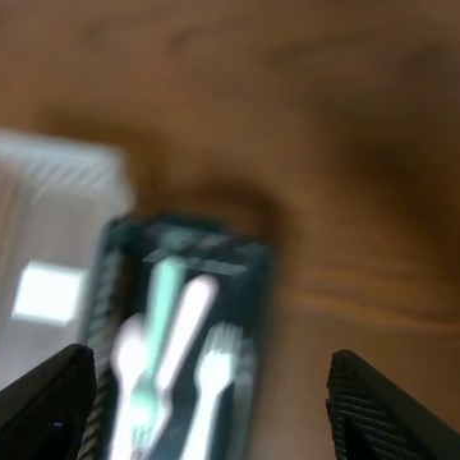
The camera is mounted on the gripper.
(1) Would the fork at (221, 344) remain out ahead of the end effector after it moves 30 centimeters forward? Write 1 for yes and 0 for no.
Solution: 0
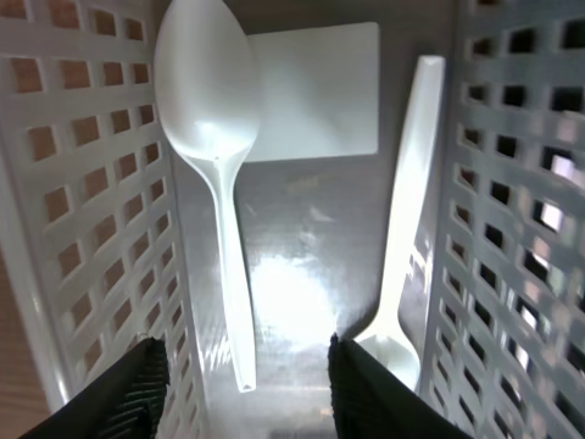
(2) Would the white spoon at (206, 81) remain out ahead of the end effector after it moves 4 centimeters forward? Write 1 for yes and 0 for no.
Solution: 1
